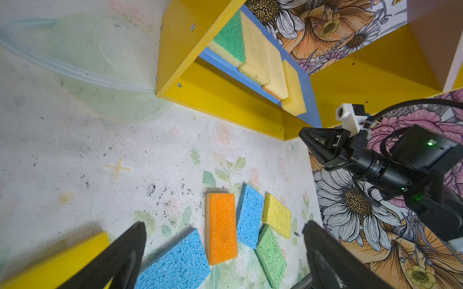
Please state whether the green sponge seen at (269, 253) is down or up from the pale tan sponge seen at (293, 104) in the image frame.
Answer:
Down
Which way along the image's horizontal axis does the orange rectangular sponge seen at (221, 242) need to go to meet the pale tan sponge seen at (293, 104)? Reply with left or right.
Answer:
Right
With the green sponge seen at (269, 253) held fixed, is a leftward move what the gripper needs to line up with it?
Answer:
No
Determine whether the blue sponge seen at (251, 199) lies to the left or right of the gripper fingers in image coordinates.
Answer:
Right
